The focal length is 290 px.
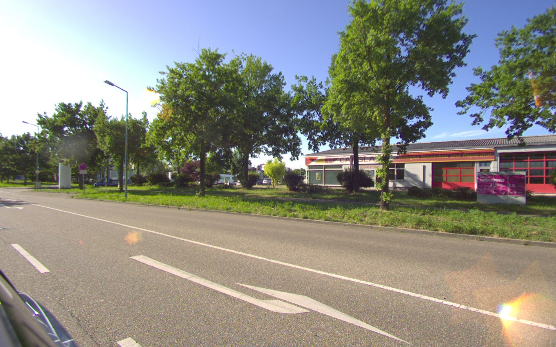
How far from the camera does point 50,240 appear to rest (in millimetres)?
7088

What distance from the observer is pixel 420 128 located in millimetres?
19155

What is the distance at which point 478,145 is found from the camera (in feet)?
84.6

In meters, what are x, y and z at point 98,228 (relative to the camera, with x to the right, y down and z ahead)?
(-5.58, 1.72, 9.17)

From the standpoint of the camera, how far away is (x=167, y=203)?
1826 centimetres

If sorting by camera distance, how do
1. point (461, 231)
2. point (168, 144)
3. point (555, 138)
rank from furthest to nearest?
point (555, 138) > point (168, 144) > point (461, 231)

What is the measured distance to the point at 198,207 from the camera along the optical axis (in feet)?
52.8

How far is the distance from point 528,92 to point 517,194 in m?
4.84

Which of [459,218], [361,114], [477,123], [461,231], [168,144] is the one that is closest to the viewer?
[461,231]

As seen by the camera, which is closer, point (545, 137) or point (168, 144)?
point (168, 144)

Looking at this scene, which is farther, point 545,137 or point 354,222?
point 545,137

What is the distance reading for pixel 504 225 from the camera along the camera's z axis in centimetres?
866

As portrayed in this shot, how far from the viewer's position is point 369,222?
10216 mm

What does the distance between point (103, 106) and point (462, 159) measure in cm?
3882

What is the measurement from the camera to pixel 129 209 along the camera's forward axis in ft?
53.0

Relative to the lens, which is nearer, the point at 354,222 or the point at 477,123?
the point at 354,222

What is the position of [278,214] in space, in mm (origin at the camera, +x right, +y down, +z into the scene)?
(195, 1814, 12663)

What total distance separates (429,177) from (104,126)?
31530mm

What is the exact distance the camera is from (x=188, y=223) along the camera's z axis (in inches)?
425

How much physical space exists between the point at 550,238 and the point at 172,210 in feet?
50.1

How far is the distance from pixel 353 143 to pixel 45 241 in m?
15.9

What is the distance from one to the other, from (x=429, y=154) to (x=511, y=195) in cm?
1451

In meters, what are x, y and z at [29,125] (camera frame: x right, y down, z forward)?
(-31.50, -5.95, 37.26)
